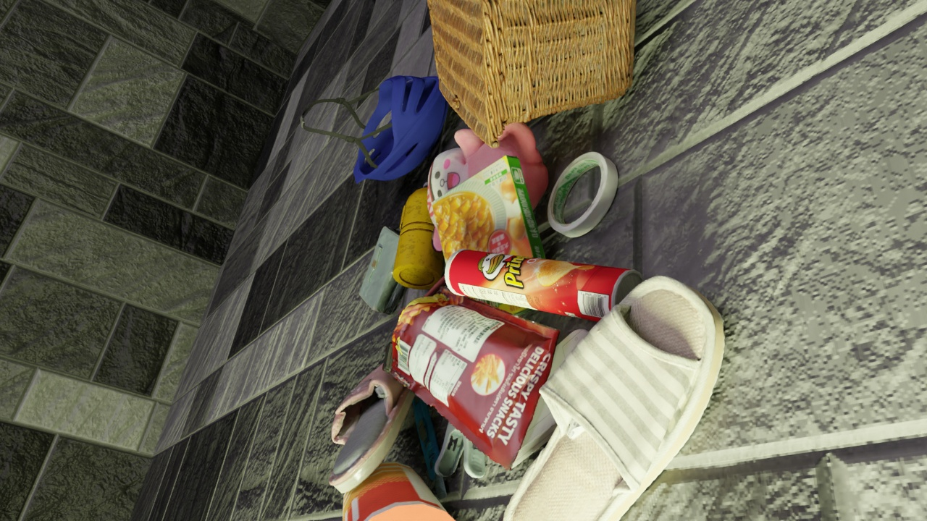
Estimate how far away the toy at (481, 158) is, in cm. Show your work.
Edge pixels: (439, 168), (547, 168)
Actual size parallel to the image plane: about 13.9 cm
Size in the image = 547 - 439 = 108 px
Focal length: about 660 px
Depth = focal length * actual size / size in the image = 660 * 13.9 / 108 = 84.9 cm
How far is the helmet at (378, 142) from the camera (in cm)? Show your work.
Edge pixels: (300, 121), (445, 121)
Actual size parallel to the image plane: about 24.9 cm
Size in the image = 445 - 300 = 145 px
Depth = focal length * actual size / size in the image = 660 * 24.9 / 145 = 113.3 cm
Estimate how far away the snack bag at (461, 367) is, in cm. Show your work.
Edge pixels: (389, 344), (538, 401)
Actual size parallel to the image plane: about 16.5 cm
Size in the image = sqrt((538 - 389)^2 + (401 - 344)^2) = 160 px
Depth = focal length * actual size / size in the image = 660 * 16.5 / 160 = 68.1 cm
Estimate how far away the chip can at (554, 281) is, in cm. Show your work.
Edge pixels: (444, 273), (628, 294)
Actual size parallel to the image plane: about 17.9 cm
Size in the image = sqrt((628 - 444)^2 + (294 - 273)^2) = 185 px
Depth = focal length * actual size / size in the image = 660 * 17.9 / 185 = 63.9 cm
